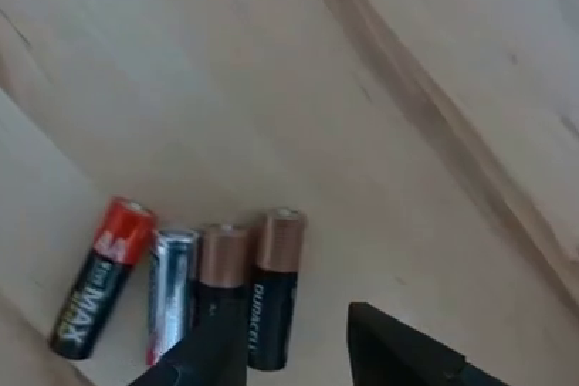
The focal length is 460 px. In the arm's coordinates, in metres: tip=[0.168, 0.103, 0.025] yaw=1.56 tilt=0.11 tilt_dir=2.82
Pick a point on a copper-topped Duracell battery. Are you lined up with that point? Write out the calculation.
Copper-topped Duracell battery: at (270, 308)
Going straight down, the gripper lands at: (289, 277)
Error right in the image ≈ -0.006 m
Error up in the image ≈ -0.009 m
Image right, in the arm's axes = (cos(yaw), sin(yaw)) = (cos(1.56), sin(1.56)) = (0.011, 1.000)
Image up, in the arm's axes = (-sin(yaw), cos(yaw)) = (-1.000, 0.011)
Move = error right · image right + error up · image up = -0.006 · (0.011, 1.000) + (-0.009) · (-1.000, 0.011) = (0.009, -0.006) m
Target = tip + move = (0.168, 0.103) + (0.009, -0.006) = (0.177, 0.097) m
Length of the move = √(0.009² + (-0.006)²) = 0.011 m
Lined up (within 0.02 m)? 0.011 < 0.02, so yes
